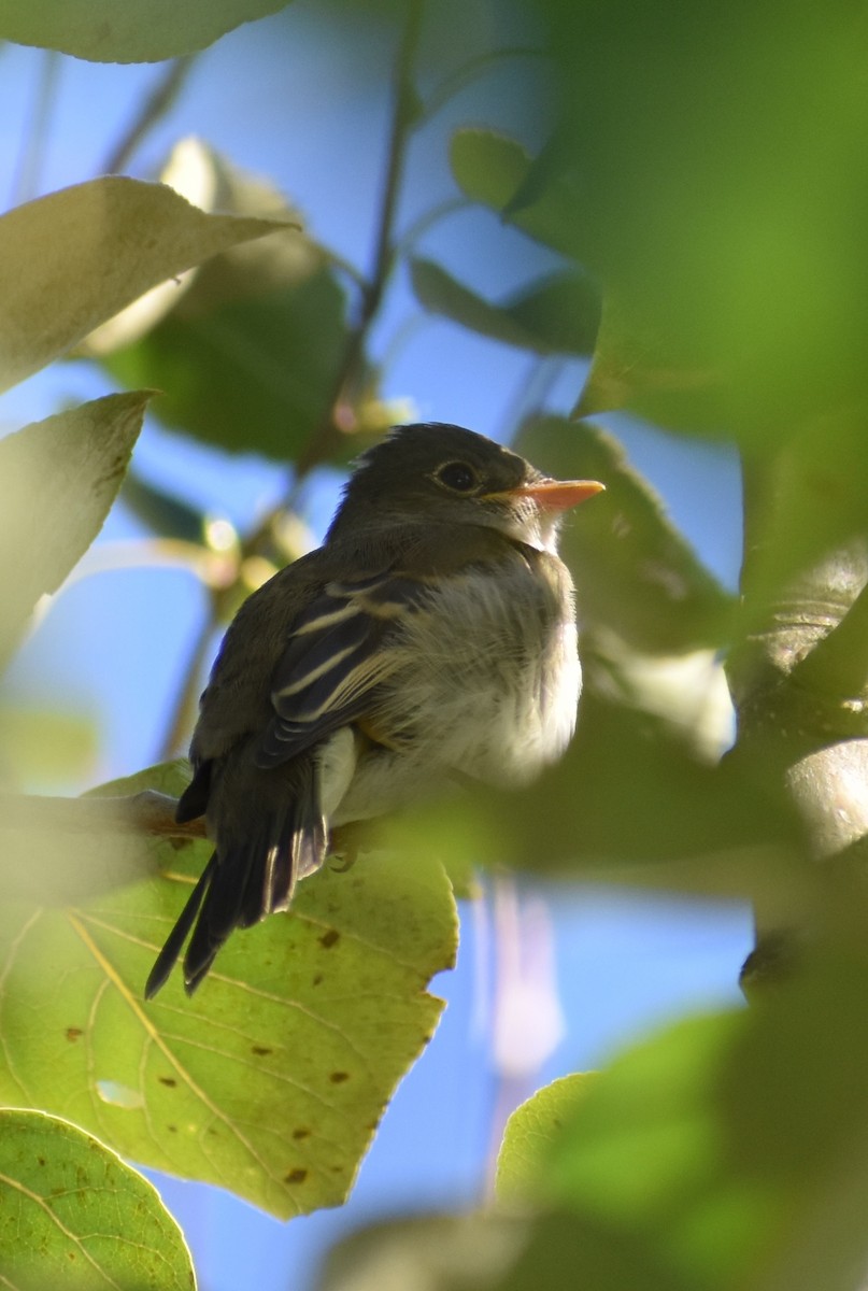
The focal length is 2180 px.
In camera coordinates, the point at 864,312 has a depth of 14.4 centimeters.
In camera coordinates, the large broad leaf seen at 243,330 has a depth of 36.1 centimeters.
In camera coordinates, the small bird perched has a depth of 32.0 centimeters.
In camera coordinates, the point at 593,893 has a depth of 14.4 centimeters.
